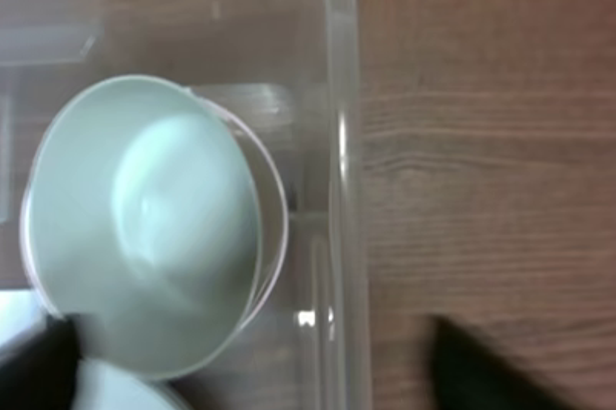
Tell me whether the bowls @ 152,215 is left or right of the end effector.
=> Relative to the gripper, the bowls are on the left.
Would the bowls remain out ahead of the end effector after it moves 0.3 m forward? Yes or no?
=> No.
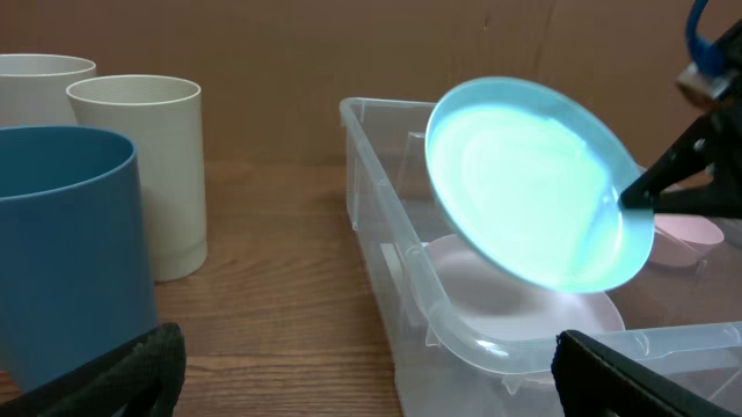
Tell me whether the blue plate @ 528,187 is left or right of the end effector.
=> Relative to the gripper, the blue plate is on the right.
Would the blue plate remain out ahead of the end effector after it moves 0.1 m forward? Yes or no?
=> Yes.
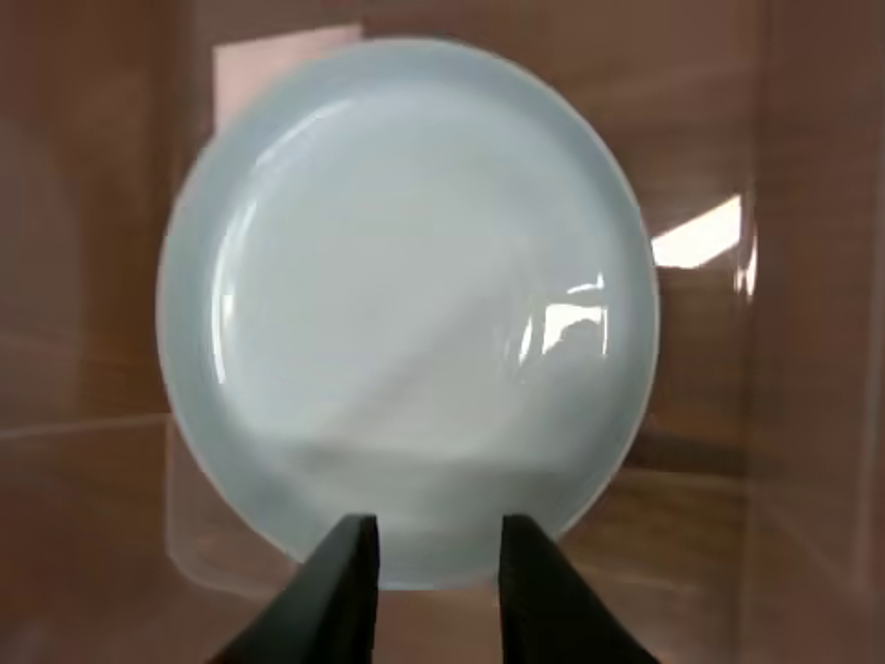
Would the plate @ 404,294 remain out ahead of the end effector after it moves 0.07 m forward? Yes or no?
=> Yes.
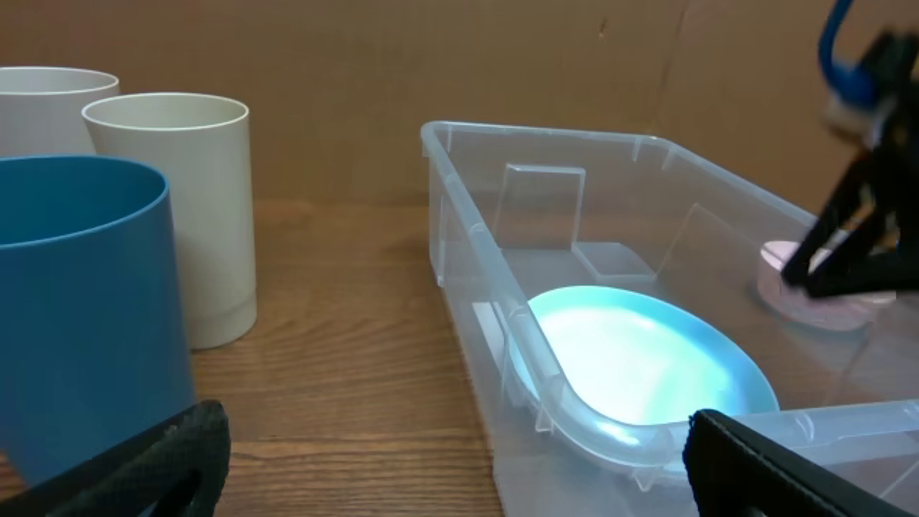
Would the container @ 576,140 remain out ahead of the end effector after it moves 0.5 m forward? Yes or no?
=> No.
